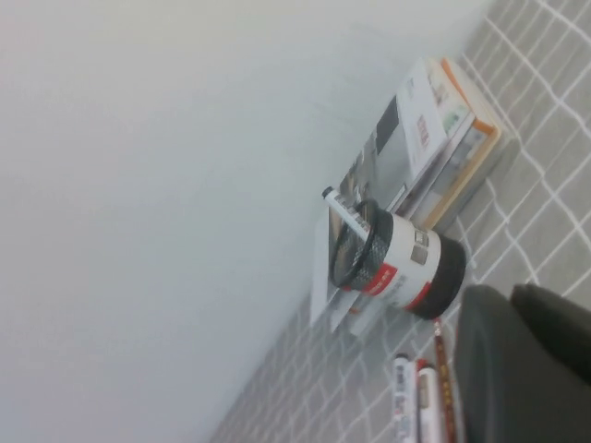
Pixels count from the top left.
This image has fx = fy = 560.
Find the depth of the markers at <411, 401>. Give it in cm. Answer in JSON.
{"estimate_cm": 49}
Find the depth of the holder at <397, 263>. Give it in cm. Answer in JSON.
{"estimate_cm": 50}
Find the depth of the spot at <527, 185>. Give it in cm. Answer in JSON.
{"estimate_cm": 47}
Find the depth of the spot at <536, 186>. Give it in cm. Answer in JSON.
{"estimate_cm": 46}
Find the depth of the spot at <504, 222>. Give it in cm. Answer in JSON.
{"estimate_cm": 49}
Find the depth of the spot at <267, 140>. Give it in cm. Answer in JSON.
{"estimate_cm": 82}
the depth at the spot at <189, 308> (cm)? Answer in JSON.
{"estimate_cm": 100}
